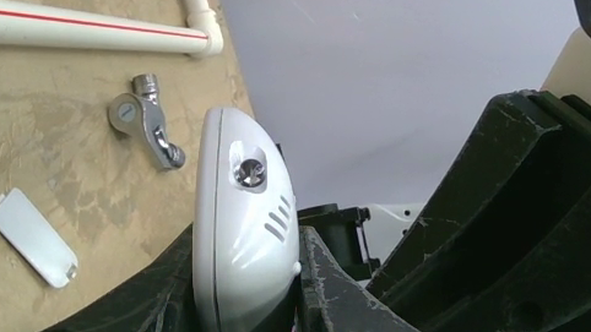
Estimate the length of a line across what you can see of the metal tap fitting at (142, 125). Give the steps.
Actual size ≈ 6.4 cm
Endpoints: (130, 92), (158, 168)
Size in pixels = √((158 - 130)² + (168 - 92)²) = 81 px
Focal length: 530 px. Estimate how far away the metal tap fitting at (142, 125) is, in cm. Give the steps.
Depth = focal length × actual size / size in pixels = 530 × 6.4 / 81 = 41.9 cm
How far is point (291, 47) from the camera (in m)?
0.776
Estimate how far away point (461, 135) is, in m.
0.767
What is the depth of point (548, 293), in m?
0.145
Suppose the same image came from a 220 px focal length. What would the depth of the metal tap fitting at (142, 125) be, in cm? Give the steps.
Depth = focal length × actual size / size in pixels = 220 × 6.4 / 81 = 17.4 cm
